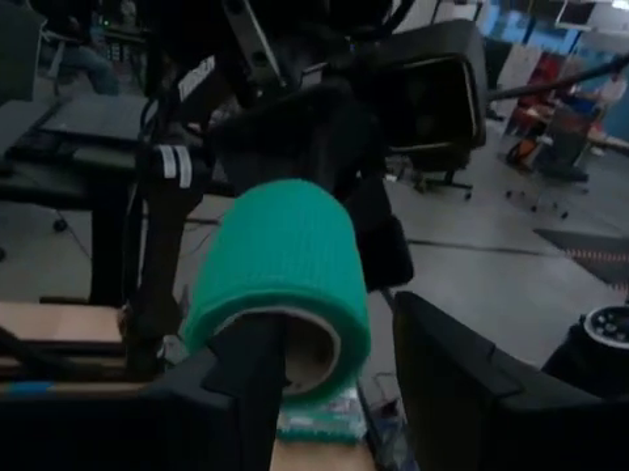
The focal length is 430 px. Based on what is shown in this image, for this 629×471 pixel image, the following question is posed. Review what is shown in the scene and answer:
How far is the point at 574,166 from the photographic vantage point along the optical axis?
4.822m

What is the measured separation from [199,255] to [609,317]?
1962 mm

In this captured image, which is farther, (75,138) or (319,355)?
(75,138)

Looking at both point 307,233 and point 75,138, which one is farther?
point 75,138

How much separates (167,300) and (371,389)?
1509mm

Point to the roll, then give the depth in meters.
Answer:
[281,283], 0.092 meters

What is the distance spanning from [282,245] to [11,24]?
8.048ft

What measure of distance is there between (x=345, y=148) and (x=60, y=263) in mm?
2132

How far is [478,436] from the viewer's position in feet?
0.208

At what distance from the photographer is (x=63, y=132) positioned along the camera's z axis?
0.928m

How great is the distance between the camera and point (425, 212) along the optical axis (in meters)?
3.913

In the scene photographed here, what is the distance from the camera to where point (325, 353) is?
0.102 m

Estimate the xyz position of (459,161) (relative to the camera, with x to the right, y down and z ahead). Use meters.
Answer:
(0.072, -0.037, 0.214)

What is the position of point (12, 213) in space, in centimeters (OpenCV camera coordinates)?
(-161.5, -11.6, 215.0)

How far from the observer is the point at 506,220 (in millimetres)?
4250

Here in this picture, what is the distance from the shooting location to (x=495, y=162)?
5.453 meters

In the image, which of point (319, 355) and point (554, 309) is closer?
point (319, 355)

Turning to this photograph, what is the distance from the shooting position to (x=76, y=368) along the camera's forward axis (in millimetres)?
648
